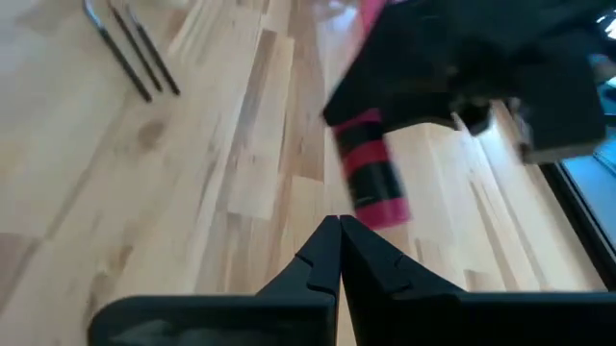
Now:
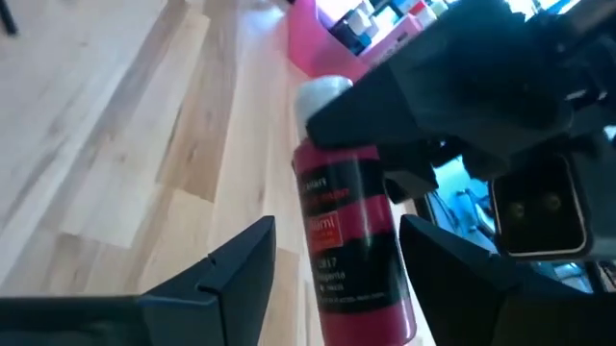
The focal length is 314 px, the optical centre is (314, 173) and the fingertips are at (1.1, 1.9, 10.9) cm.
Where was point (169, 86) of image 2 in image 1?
[274, 100]
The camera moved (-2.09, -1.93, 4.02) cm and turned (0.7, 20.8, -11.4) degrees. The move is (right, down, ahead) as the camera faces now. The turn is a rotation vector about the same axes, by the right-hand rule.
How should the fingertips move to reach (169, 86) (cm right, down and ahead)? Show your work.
Match in image 1: (274, 100)
Lens distortion: small
Corrected for the turn = (274, 100) rotated by (-0.7, -20.8, 11.4) degrees = (166, 77)
Disparity in y = 77 − 86 = -9 px, too small to triangulate
Estimated depth ≈ 25.8 cm
Right of the camera = (x − centre x) × depth / focal length = (169 − 314) × 25.8 / 314 = -11.9 cm
Down from the camera = (y − centre y) × depth / focal length = (86 − 173) × 25.8 / 314 = -7.1 cm
Offset = (right, down, depth) − fingertips = (-11.9, -7.1, 25.8) − (1.1, 1.9, 10.9) = (-13.0, -9.0, 14.9) cm
Is that point where the fingertips would close? no
